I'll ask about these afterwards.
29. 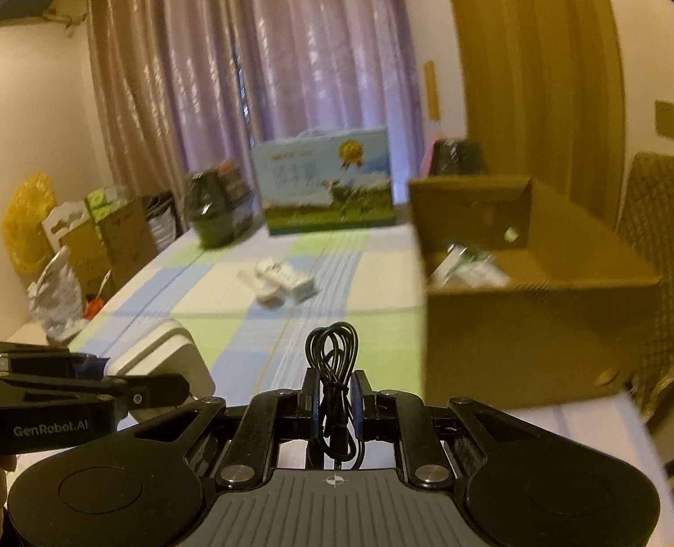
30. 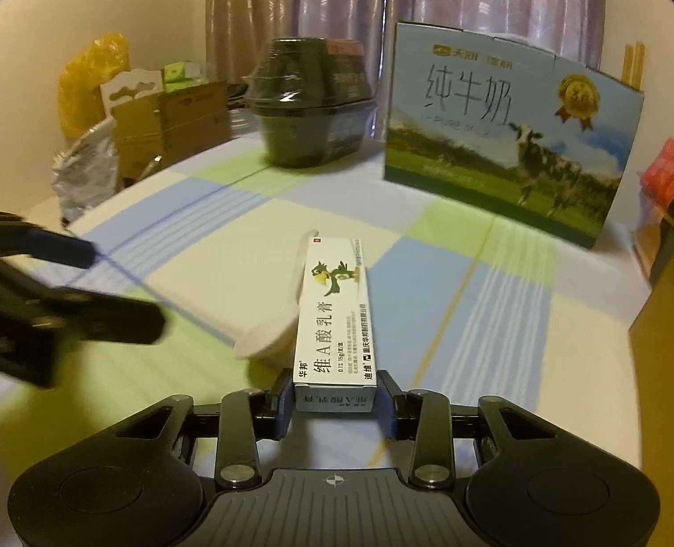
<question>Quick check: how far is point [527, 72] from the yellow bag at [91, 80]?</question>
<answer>57.7 inches</answer>
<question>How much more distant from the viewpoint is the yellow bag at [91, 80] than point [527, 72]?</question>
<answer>25.6 inches</answer>
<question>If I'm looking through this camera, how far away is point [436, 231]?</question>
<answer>12.0 inches</answer>
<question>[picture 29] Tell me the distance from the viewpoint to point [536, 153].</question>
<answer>27.3 inches</answer>
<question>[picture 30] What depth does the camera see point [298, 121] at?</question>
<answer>14.2 inches</answer>
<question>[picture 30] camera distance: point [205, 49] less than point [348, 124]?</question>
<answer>nope</answer>
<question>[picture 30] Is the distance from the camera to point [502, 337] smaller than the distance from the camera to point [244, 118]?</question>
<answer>yep</answer>
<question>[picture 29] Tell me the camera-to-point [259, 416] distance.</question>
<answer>3.0 inches</answer>
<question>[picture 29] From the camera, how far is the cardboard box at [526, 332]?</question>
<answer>8.2 inches</answer>
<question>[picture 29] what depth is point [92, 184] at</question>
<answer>64.3 inches</answer>
